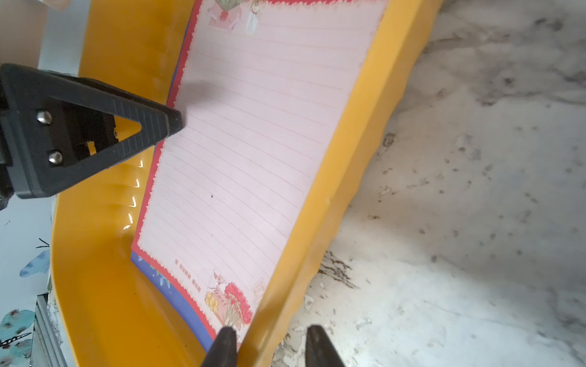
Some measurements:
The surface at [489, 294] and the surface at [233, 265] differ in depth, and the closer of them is the surface at [489, 294].
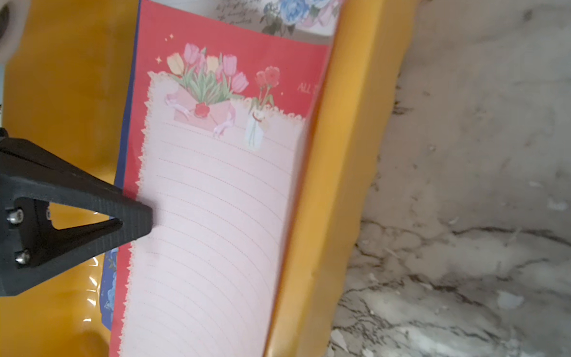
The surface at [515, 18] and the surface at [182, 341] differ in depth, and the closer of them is the surface at [515, 18].
